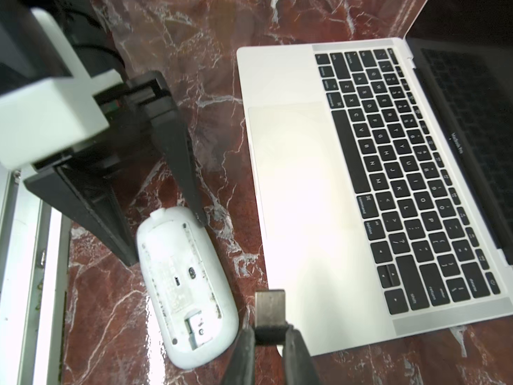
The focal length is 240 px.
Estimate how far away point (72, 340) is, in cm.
17.7
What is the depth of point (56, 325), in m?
0.182
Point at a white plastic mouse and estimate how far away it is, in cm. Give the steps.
Location: (182, 270)
Edge pixels: (150, 296), (224, 273)
Size in the image = √((224 − 150)² + (296 − 273)²) = 77 px
True size ≈ 5.4 cm
Depth = focal length × true size / size in the image = 240 × 5.4 / 77 = 16.8 cm
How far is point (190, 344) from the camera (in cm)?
16.0
